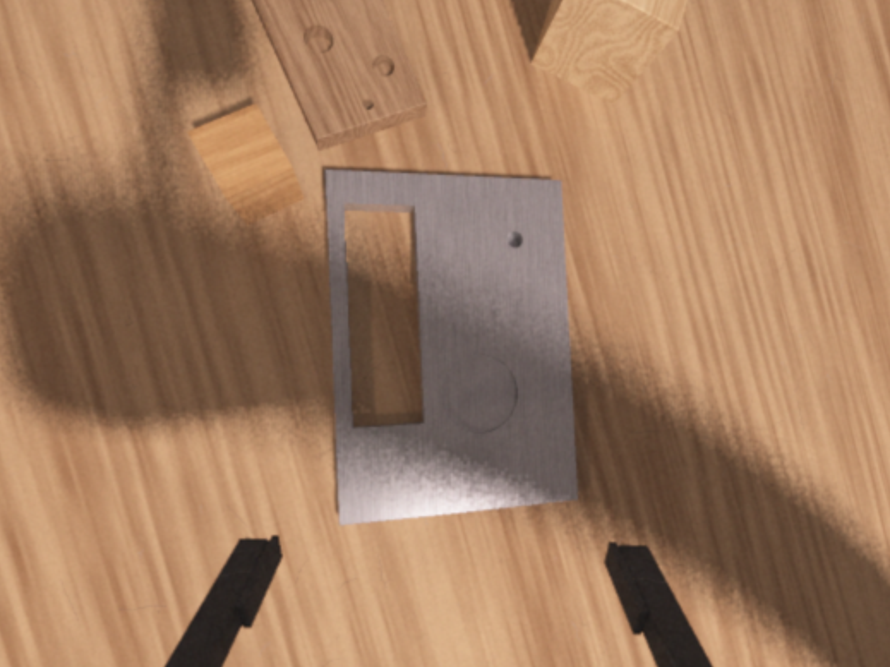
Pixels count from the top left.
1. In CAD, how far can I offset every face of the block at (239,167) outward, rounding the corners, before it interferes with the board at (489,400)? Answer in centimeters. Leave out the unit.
1.1
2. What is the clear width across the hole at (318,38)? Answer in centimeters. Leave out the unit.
1.3
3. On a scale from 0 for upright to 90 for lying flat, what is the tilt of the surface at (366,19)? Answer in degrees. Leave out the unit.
90
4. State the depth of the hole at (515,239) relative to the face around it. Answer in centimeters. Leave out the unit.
0.8
